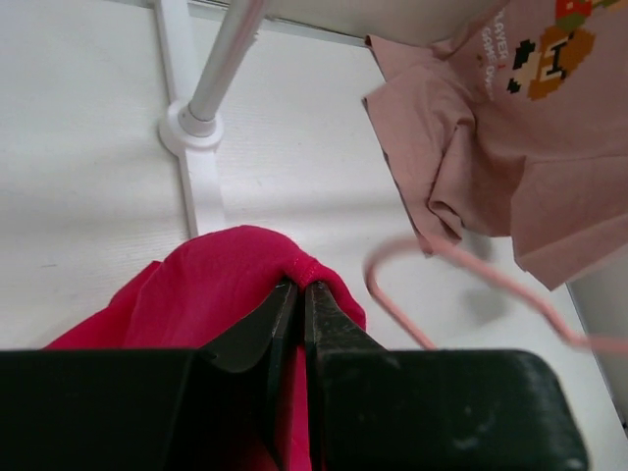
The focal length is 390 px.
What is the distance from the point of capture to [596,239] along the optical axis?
39.1 centimetres

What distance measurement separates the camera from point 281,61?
1.577ft

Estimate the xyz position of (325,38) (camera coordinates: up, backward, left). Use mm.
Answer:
(286, -540, -12)

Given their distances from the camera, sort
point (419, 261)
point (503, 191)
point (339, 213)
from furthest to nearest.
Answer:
point (503, 191) → point (419, 261) → point (339, 213)

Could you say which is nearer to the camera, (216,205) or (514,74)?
(216,205)

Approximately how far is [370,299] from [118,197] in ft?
0.907

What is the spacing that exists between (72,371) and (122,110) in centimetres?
39.3

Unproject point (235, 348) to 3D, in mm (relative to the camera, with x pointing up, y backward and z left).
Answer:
(-22, -79, 17)

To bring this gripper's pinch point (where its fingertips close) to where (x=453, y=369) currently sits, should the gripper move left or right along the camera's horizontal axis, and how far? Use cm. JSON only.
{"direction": "right", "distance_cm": 1.8}

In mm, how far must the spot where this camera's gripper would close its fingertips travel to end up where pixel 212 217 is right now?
227

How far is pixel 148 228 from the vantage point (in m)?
0.343

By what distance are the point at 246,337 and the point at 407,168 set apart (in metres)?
0.475

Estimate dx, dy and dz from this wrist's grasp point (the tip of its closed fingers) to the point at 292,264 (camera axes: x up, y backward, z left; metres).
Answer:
(0.008, 0.012, 0.003)

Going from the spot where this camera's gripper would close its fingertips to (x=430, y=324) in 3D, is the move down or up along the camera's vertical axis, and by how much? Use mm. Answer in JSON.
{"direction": "down", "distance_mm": 85}

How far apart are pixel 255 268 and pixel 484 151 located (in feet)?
1.744

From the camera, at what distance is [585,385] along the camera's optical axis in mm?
580

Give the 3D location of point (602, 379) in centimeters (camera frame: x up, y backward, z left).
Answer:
(-22.3, -61.2, -46.1)

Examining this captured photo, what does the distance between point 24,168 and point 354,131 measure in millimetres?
358

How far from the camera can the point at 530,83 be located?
526 mm

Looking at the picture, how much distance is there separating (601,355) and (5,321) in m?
0.800

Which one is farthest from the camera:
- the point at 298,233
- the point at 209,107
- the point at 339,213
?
the point at 339,213

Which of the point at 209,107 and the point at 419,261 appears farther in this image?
the point at 419,261

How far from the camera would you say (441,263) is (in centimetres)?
50.7

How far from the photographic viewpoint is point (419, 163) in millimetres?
536

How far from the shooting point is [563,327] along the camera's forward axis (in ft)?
1.958

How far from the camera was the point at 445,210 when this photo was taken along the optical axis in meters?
0.523

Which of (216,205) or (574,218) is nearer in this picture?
(216,205)
